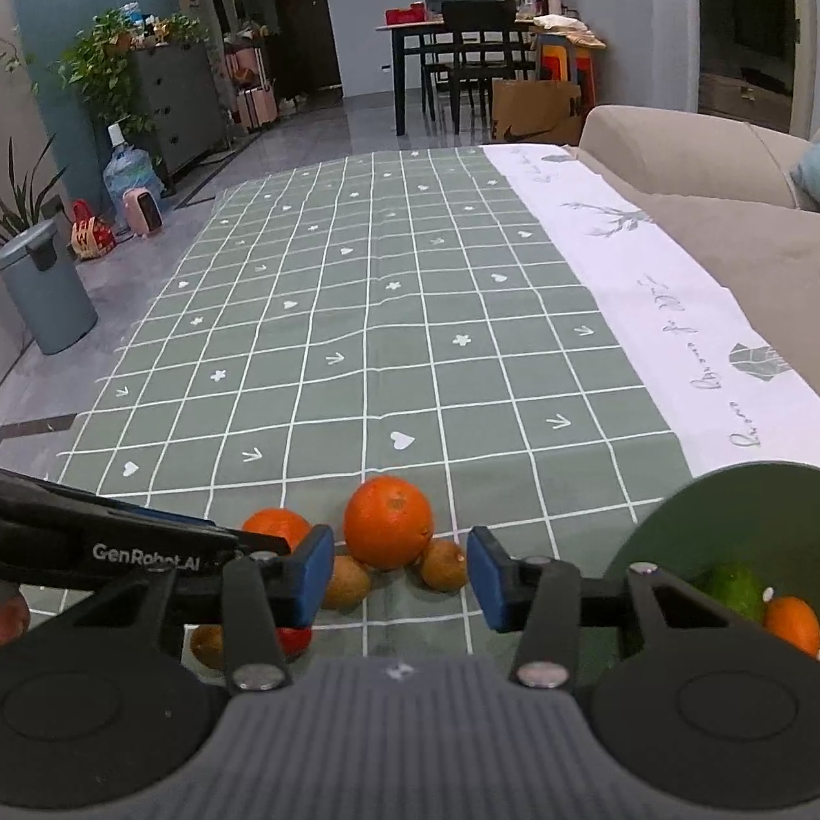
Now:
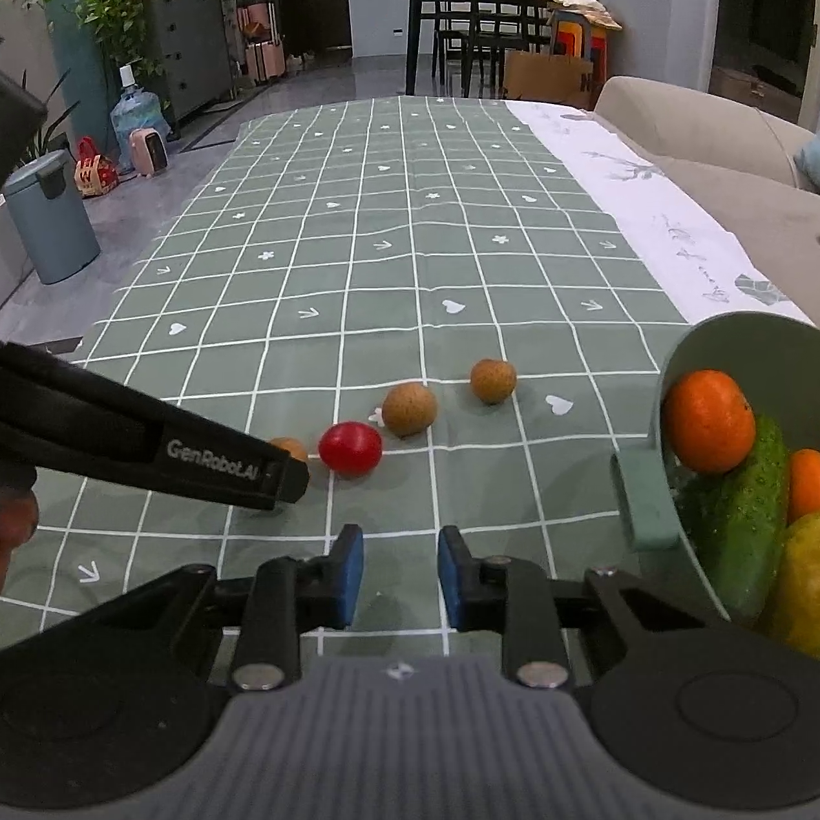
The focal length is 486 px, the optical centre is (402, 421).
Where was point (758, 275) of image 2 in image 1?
[757, 340]
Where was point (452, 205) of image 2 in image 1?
[412, 298]
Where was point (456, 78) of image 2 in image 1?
[447, 110]
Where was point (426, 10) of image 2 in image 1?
[409, 45]
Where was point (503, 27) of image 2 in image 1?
[488, 56]
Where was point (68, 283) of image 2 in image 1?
[68, 353]
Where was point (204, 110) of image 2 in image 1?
[199, 162]
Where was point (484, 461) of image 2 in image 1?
[419, 638]
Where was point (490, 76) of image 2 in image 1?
[480, 106]
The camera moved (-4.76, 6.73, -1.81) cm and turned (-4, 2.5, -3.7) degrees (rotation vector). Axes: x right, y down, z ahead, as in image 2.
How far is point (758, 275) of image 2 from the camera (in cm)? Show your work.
Same point in image 1: (757, 340)
Lens distortion: too large to triangulate
Estimated depth ≈ 35.7 cm
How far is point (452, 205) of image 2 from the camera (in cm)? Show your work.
Same point in image 1: (412, 298)
Lens distortion: too large to triangulate
Estimated depth ≈ 42.3 cm
